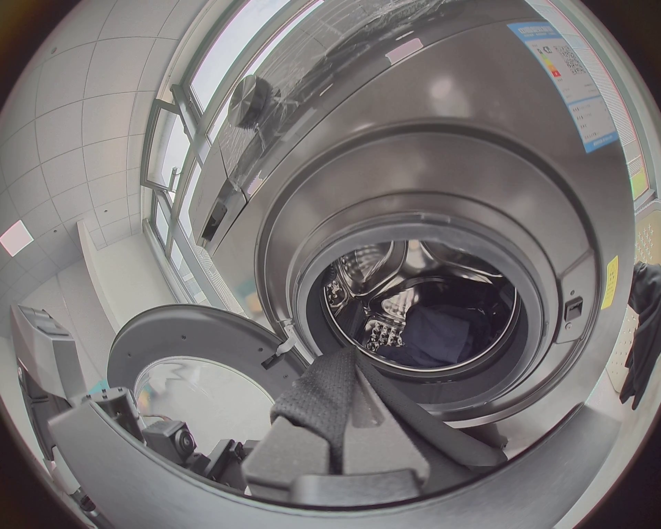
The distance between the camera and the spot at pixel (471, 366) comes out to 22.4 cm.
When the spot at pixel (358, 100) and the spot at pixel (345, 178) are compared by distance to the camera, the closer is the spot at pixel (358, 100).
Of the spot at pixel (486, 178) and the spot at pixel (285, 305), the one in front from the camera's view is the spot at pixel (486, 178).
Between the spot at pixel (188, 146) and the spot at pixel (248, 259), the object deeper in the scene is the spot at pixel (188, 146).
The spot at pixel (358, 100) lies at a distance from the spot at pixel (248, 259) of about 24.0 cm.
